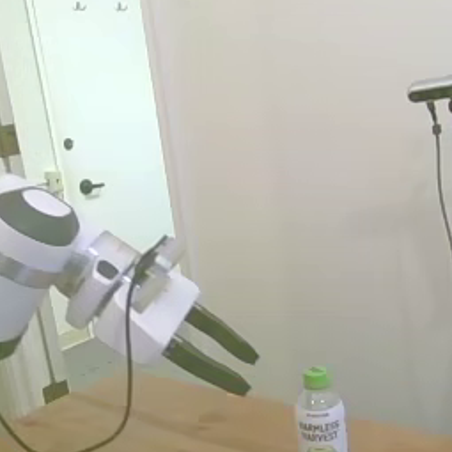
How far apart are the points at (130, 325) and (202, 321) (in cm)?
15.2
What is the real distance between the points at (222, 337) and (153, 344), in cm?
15.3
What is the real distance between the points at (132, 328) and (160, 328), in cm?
3.3
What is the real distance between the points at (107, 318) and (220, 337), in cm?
17.6
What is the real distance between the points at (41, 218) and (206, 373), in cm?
23.1
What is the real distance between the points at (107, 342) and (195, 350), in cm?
9.5
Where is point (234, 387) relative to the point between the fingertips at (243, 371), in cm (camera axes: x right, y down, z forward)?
-1.1, 1.2, -4.5
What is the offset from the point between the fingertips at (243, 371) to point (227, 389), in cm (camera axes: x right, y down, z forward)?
-1.8, 1.4, -4.4
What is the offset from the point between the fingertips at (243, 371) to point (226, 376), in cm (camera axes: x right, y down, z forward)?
-2.0, 0.0, -5.0
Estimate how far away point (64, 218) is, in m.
0.674
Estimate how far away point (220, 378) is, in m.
0.738
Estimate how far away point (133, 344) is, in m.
0.687
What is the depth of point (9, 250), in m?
0.640
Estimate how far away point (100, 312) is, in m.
0.694
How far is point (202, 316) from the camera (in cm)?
81.8
